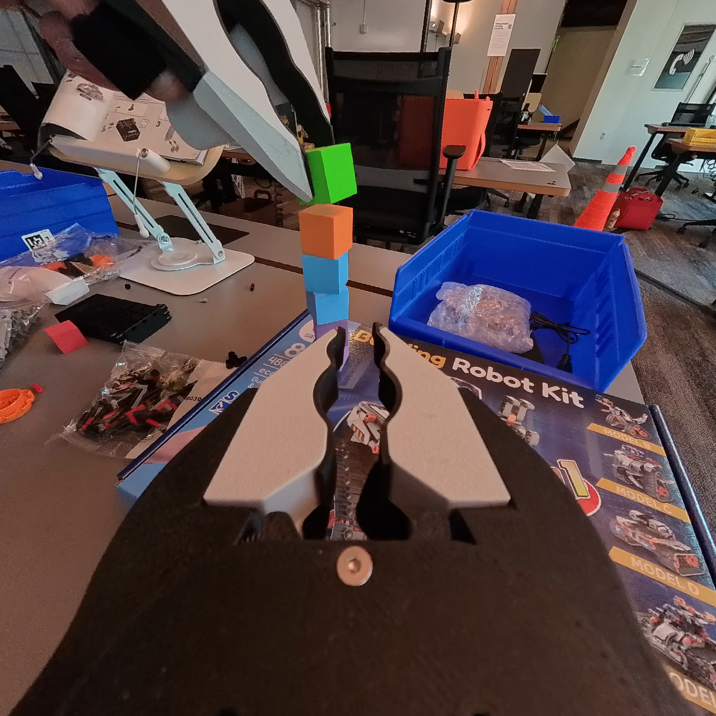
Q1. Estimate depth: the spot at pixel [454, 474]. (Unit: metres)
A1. 0.068 m

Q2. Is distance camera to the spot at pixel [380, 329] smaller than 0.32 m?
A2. yep

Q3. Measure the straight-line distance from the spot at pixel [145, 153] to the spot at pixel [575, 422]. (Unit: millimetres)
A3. 518 mm

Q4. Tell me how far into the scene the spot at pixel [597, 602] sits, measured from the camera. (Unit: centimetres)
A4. 4.9 cm

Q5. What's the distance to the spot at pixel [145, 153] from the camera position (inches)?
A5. 13.9 in

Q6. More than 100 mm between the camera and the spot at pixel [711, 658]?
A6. yep

